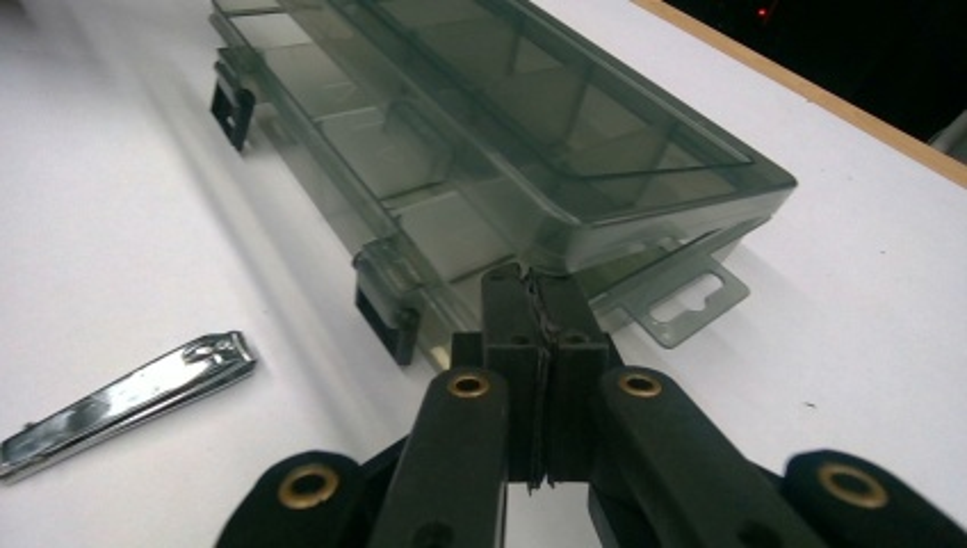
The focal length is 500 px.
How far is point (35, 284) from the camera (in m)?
0.147
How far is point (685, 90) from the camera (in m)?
0.315
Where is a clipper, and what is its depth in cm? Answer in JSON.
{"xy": [124, 400], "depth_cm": 12.2}
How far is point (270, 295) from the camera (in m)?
0.159
